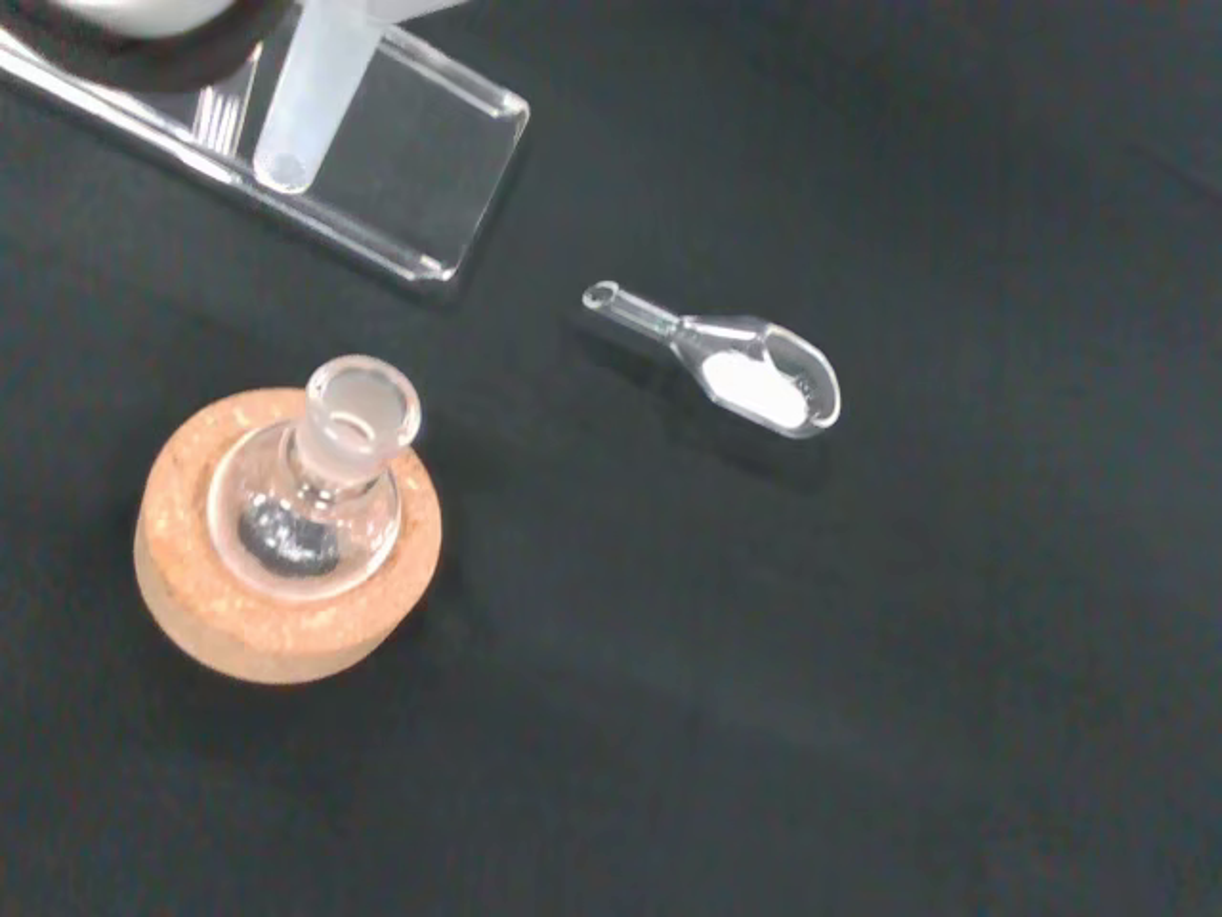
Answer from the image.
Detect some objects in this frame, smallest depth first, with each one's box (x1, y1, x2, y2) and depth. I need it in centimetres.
1. round-bottom glass flask: [206, 355, 422, 602]; 29.7 cm
2. clear plastic tray: [0, 11, 529, 285]; 41.9 cm
3. glass weighing funnel: [582, 281, 842, 439]; 43.8 cm

